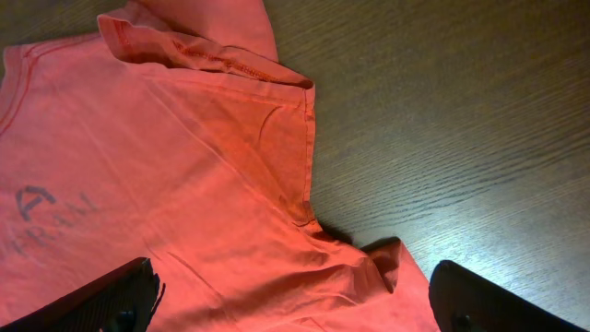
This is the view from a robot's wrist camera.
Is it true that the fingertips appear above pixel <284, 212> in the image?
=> No.
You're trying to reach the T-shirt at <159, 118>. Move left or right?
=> Left.
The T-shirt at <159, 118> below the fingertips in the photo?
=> No.
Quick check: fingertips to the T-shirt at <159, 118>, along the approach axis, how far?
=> 19.2 centimetres.
